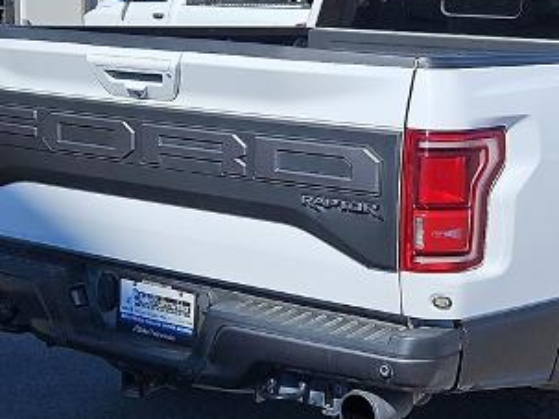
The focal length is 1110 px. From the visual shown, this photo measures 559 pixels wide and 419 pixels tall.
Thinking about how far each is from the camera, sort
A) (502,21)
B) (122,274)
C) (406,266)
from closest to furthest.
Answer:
1. (406,266)
2. (122,274)
3. (502,21)

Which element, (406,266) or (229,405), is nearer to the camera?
(406,266)

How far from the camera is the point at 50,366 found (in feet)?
16.6

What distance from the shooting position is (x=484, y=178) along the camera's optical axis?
2.78 meters

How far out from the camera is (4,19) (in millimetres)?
19812

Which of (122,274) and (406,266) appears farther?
(122,274)

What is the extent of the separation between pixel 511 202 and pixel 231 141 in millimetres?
781

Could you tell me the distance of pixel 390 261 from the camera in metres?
2.83

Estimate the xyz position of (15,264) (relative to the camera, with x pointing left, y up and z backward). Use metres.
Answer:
(0.84, -0.17, -3.63)

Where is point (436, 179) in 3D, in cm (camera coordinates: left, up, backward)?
(-39, 7, -273)

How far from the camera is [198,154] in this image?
10.3 ft

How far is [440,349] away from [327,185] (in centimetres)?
51

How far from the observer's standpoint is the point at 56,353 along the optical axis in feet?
17.2

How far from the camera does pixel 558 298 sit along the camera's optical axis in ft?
9.99

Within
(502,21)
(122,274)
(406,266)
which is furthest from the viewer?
(502,21)

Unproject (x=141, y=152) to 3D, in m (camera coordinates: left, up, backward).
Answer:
(0.40, 0.17, -3.28)

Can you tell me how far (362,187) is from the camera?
2.82m

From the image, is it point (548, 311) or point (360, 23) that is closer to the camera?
point (548, 311)

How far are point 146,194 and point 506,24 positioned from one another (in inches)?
77.0

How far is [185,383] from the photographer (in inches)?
130

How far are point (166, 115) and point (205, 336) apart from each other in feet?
2.09

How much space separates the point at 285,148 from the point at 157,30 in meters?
1.75

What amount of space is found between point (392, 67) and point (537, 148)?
0.46 meters
